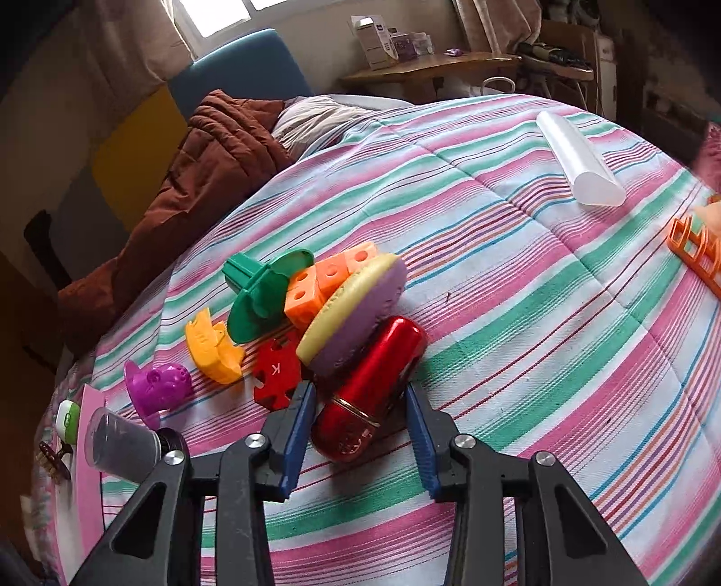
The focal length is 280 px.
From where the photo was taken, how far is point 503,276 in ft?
0.470

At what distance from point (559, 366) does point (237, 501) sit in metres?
0.136

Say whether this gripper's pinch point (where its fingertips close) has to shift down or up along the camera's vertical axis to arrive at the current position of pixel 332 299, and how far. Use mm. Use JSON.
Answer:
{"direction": "up", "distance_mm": 43}

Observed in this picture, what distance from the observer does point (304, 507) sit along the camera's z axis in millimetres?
108

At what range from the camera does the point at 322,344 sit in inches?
4.63

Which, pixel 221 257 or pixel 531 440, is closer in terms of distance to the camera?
pixel 531 440

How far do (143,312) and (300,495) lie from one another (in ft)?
1.005

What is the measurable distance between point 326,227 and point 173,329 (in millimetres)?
174

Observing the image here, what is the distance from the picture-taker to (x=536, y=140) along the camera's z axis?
20.6 centimetres

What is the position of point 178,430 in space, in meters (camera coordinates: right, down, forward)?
(-0.132, 0.084, 0.159)

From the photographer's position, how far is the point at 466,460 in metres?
0.069

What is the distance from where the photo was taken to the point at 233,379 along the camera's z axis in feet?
0.537

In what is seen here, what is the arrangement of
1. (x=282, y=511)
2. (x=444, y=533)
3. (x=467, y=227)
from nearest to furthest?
(x=444, y=533) < (x=282, y=511) < (x=467, y=227)

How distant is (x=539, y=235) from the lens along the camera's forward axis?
14.8 cm

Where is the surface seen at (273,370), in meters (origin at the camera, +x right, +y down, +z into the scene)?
(-0.046, 0.030, 0.144)

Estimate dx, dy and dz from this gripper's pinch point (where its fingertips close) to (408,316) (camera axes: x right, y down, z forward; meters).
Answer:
(0.026, -0.036, 0.023)

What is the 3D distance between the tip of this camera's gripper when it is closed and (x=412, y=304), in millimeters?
58

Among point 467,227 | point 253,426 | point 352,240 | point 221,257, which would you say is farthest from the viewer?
point 221,257

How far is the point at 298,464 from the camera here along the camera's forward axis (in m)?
0.082

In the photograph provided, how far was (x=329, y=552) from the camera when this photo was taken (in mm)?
91

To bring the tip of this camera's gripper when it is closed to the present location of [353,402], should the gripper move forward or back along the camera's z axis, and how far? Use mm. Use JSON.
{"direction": "back", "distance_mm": 21}

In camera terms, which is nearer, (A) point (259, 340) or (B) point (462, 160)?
(A) point (259, 340)

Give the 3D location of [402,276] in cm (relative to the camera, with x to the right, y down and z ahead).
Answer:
(2.1, -1.8, 13.1)

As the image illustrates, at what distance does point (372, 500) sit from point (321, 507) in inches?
1.01

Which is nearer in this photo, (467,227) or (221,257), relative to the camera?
(467,227)

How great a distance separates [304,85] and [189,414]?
0.898 m

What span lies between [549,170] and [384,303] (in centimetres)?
20.4
